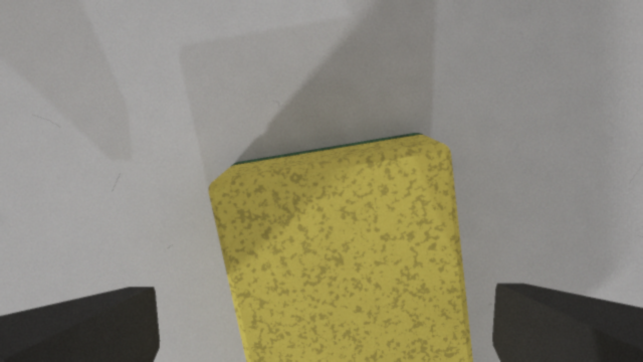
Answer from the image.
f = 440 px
Looking through the camera, pixel column 130, row 127 is about 14.4cm away.
The camera sees the sponge located at column 346, row 253 at a depth of 12.0cm.
As the crow flies, pixel column 340, row 22 to the sponge located at column 346, row 253 is 7.1cm.
In camera coordinates, pixel column 286, row 307 has a depth of 12.3cm.
Judging by eye, pixel column 610, row 248 is 15.2cm from the camera.
The distance of pixel column 610, row 248 from pixel column 464, row 142 is about 6.5cm.
Measured from the camera, pixel column 464, row 142 is 14.5cm away.
The depth of pixel column 285, row 75 is 14.1cm.
